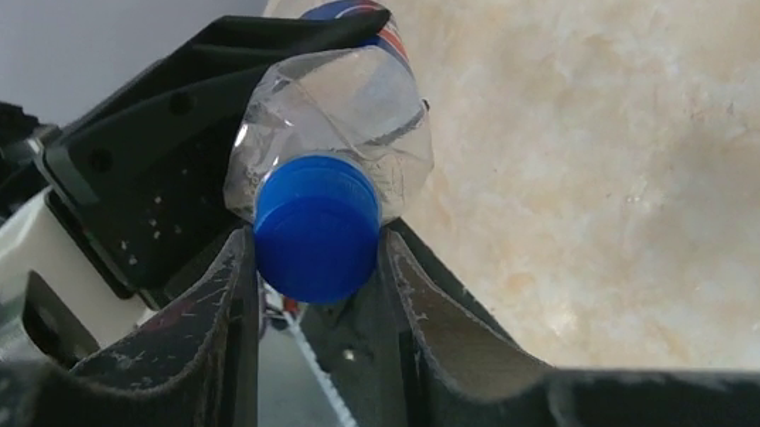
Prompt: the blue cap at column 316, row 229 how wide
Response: approx. 2.8 centimeters

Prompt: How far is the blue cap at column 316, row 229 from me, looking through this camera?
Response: approx. 13.7 centimeters

